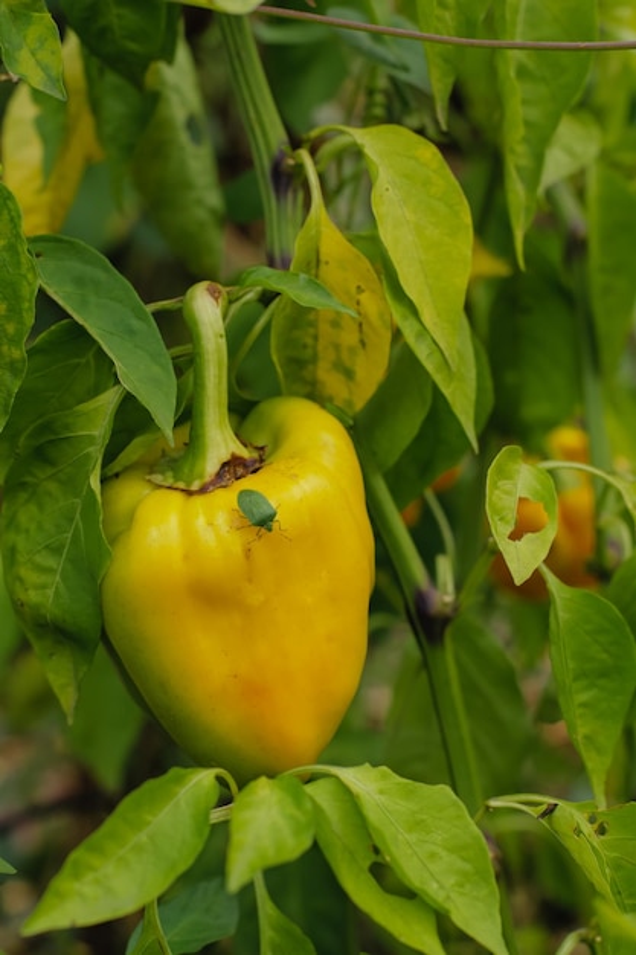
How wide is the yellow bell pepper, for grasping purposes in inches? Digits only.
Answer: 2.7
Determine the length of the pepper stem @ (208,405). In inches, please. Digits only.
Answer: 2.1
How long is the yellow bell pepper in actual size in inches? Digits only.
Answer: 4.9
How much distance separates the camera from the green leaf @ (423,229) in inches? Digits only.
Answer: 21.3
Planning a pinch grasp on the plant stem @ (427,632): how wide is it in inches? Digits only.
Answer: 0.4
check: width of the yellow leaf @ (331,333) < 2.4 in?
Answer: Yes
